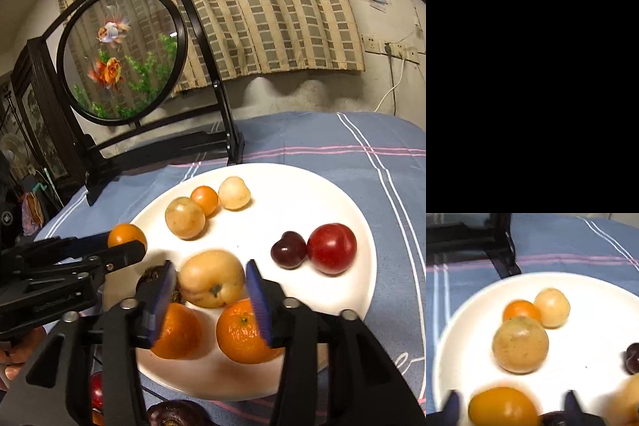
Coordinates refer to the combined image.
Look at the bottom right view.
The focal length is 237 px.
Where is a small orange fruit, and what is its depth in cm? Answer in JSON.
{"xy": [502, 413], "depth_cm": 12.8}
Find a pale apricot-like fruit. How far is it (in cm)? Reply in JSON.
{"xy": [629, 398], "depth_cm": 16.0}
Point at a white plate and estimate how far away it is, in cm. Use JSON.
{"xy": [607, 305], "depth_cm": 25.9}
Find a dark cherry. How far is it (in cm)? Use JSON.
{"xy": [638, 358], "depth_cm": 19.5}
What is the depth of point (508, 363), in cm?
18.1
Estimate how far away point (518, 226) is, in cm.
40.8
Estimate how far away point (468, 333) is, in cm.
19.9
